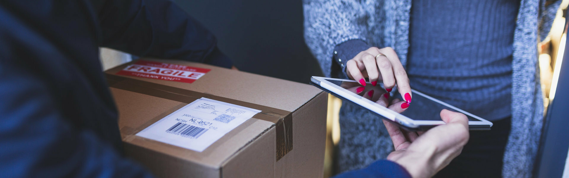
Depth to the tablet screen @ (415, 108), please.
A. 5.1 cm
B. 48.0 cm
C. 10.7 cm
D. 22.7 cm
B.
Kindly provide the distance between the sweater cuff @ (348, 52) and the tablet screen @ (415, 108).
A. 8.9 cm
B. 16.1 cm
B.
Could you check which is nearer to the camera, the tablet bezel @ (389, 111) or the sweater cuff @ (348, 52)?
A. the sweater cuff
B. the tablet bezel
B.
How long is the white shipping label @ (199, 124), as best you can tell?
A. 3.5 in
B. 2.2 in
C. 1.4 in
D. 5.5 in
D.
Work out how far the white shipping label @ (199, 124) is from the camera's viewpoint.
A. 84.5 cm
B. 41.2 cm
B.
